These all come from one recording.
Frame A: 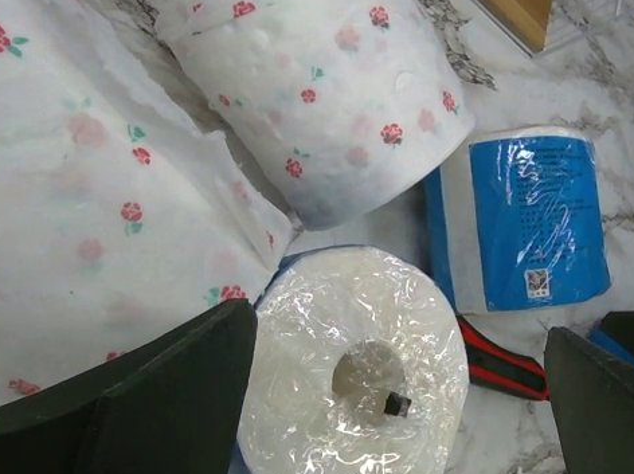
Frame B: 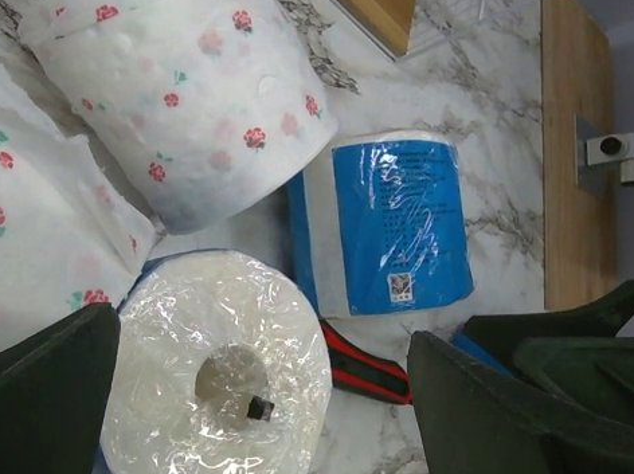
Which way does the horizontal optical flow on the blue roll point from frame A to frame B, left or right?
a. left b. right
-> a. left
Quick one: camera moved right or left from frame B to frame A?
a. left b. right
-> a. left
